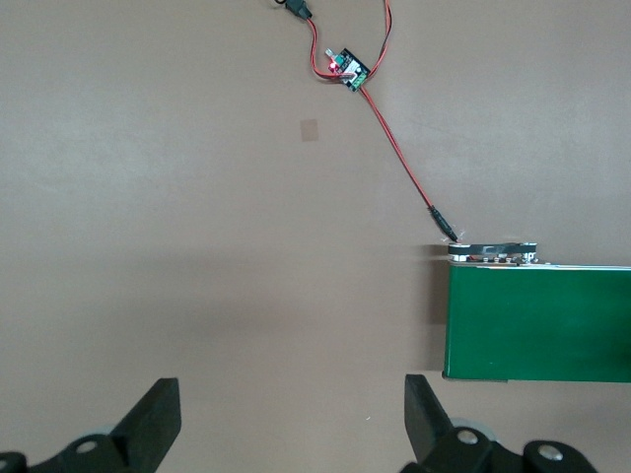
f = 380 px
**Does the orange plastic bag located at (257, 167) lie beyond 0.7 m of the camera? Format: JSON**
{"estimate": null}

**How far is point (605, 315) from me, looking through this camera (m)? Format: JSON**
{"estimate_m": 0.474}

**Depth of the small circuit board located at (350, 72) from the viewer (m)? Format: JSON**
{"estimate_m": 0.513}

**Camera-to-point (227, 244) range (m)? Format: JSON**
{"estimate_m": 0.560}

